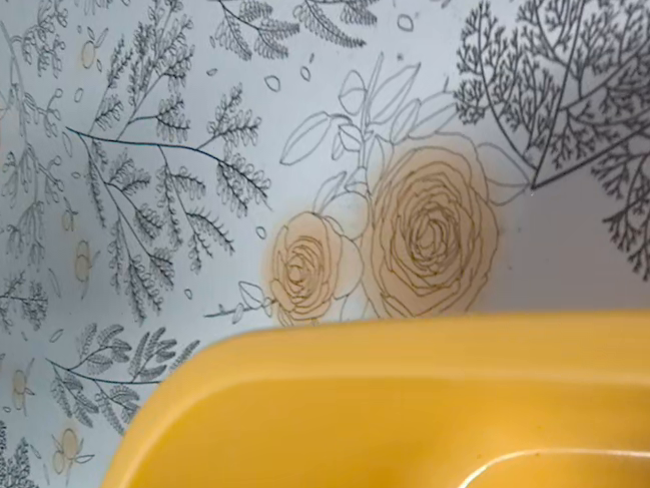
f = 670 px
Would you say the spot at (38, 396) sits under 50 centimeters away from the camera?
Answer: Yes.
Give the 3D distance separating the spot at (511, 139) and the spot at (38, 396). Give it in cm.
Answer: About 22.4 centimeters.
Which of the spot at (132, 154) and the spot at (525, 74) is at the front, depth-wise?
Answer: The spot at (525, 74).
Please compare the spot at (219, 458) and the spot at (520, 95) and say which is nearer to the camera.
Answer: The spot at (219, 458).
